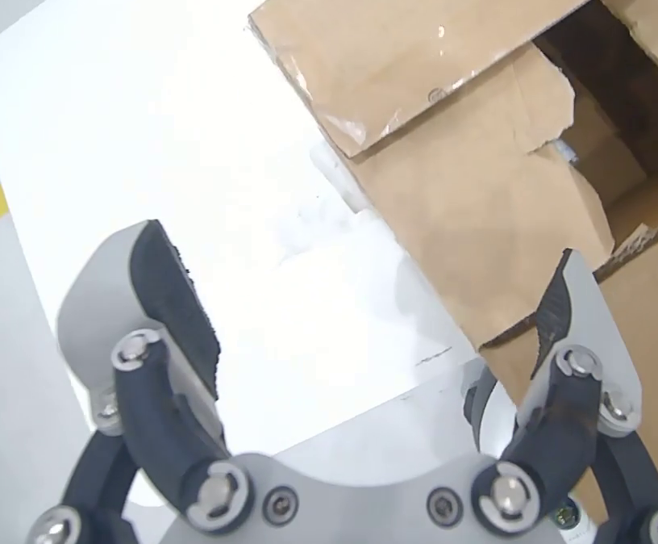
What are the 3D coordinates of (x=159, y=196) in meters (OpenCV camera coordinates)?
(-0.180, -0.080, 0.419)

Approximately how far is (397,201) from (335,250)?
177 mm

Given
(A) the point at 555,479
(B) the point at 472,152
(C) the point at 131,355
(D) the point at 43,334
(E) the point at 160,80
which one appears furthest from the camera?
(D) the point at 43,334

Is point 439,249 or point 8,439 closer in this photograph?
point 439,249

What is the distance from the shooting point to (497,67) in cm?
18.9

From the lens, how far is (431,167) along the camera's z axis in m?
0.200

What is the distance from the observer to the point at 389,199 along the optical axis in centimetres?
20.5

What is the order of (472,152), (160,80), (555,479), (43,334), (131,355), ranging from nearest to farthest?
(555,479) → (131,355) → (472,152) → (160,80) → (43,334)

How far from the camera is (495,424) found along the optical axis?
0.689m

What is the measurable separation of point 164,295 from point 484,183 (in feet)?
0.535

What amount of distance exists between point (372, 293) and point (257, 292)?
115 millimetres

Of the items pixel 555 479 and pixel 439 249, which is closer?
pixel 555 479

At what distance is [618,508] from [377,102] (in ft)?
0.609

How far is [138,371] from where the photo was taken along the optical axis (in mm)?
83

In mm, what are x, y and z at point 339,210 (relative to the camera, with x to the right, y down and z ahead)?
(11, -60, 376)

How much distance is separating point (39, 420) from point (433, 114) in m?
1.455

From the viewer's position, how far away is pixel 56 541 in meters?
0.073

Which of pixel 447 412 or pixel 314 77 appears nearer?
pixel 314 77

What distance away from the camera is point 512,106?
189mm

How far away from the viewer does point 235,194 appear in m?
0.400

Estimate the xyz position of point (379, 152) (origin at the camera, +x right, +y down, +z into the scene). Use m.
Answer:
(0.027, -0.065, 0.205)

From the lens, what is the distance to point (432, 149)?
0.199 m

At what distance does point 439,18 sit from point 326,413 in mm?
339
